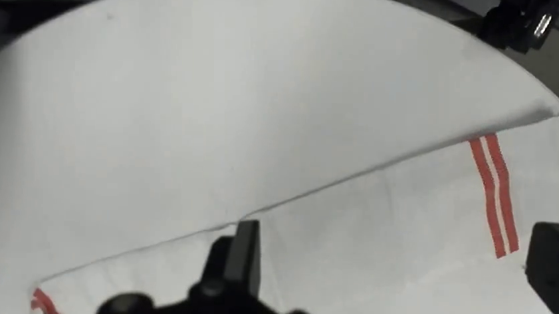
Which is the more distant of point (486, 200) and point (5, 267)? point (5, 267)
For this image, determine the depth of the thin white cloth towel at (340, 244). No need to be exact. 0.51m
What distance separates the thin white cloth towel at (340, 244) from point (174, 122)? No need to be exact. 0.21m
